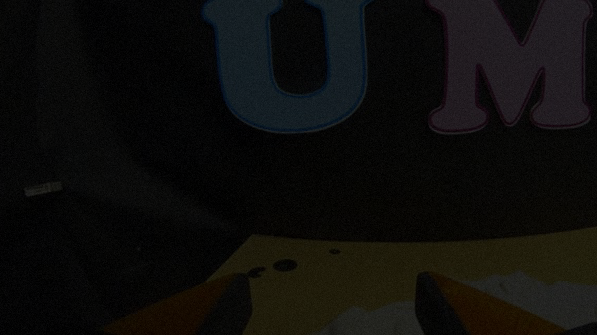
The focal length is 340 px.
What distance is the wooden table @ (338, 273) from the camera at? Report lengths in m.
The wooden table @ (338, 273) sits about 0.677 meters away.
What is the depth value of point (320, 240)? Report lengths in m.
Its depth is about 0.819 meters.
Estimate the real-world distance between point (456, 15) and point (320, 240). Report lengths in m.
Around 0.649 meters, point to point.
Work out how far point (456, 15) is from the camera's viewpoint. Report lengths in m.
About 0.477 meters.
